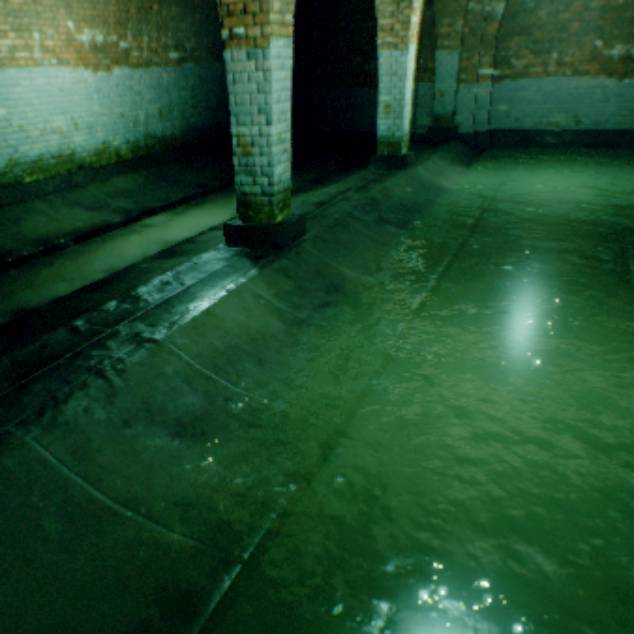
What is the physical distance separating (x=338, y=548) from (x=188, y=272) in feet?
10.2

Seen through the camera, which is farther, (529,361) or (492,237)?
(492,237)

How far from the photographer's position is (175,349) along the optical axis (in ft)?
12.9

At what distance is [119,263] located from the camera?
7.26 metres

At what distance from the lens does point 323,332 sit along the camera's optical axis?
189 inches

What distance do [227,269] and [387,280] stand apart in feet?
5.33

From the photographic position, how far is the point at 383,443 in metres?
3.68

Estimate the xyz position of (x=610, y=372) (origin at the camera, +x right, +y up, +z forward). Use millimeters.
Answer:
(2037, -402, 4572)

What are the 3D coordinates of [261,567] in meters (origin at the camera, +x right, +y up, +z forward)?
(-0.27, -1.16, 2.72)

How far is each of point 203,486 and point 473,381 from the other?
2.22 meters

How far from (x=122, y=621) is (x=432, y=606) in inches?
50.1

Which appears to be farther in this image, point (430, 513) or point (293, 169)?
point (293, 169)

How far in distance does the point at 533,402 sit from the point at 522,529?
1.30m

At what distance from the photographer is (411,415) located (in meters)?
3.99

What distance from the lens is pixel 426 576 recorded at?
107 inches

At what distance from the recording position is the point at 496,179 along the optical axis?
1124 centimetres

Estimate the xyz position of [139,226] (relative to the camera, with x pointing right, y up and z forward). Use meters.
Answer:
(-2.80, 1.41, 9.12)

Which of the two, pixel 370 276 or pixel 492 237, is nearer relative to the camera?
pixel 370 276

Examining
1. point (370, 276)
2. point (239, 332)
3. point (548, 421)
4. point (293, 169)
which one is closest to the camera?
point (548, 421)

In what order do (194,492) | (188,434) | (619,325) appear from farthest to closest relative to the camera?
1. (619,325)
2. (188,434)
3. (194,492)

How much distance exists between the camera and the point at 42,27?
28.8 feet

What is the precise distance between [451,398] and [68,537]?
8.61 feet

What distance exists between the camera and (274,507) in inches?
115
